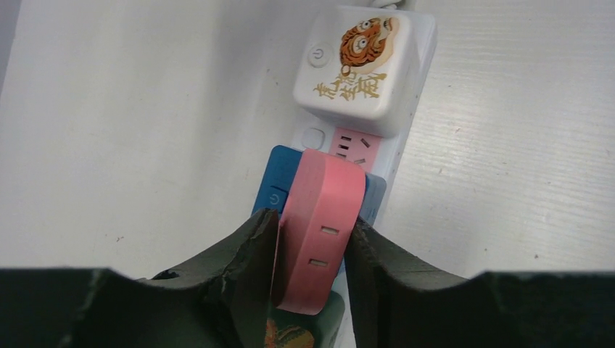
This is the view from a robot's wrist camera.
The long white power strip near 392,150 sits 21 cm from the camera.
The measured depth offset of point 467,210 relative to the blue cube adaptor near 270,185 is 4 cm.
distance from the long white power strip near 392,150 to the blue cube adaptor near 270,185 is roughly 9 cm
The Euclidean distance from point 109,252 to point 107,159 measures 11 cm.
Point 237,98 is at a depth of 30 cm.
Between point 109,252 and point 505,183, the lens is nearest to point 505,183.
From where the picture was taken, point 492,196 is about 21 cm away.
